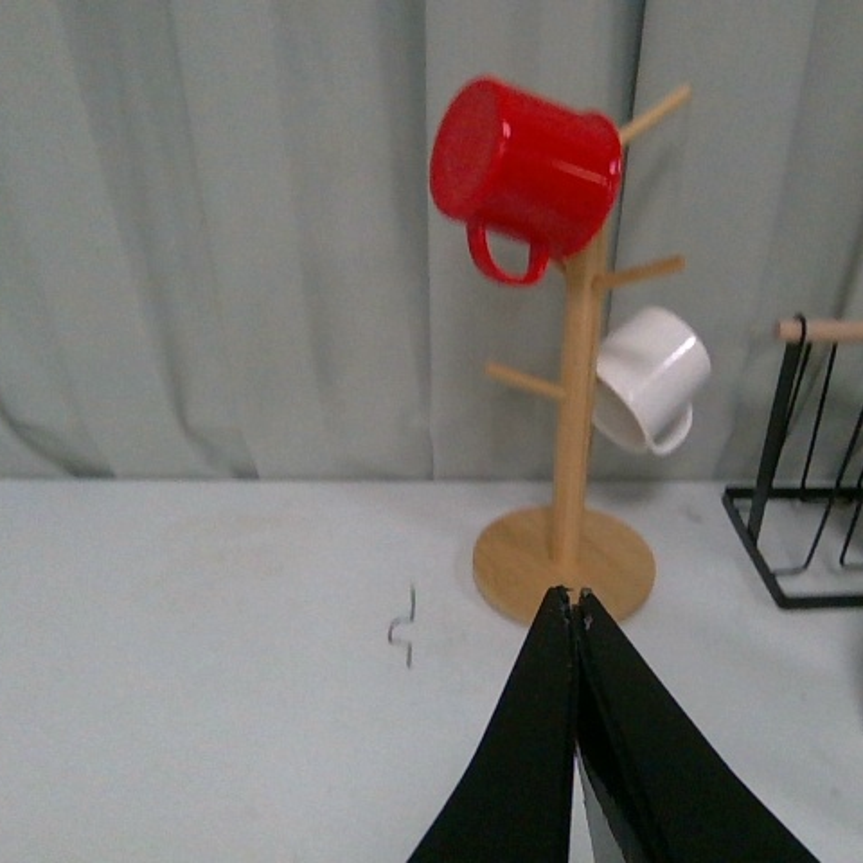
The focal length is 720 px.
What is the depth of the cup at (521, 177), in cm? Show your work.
Actual size: about 8.3 cm
Edge pixels: (490, 276), (547, 100)
Apparent size = sqrt((547 - 490)^2 + (276 - 100)^2) = 185 px
Depth = focal length * actual size / apparent size = 720 * 8.3 / 185 = 32.3 cm
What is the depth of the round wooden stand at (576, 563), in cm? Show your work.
Actual size: about 12.5 cm
Edge pixels: (475, 567), (653, 560)
Apparent size = sqrt((653 - 475)^2 + (567 - 560)^2) = 178 px
Depth = focal length * actual size / apparent size = 720 * 12.5 / 178 = 50.6 cm
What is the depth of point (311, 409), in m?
0.55
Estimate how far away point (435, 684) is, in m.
0.43
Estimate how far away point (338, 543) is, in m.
0.54
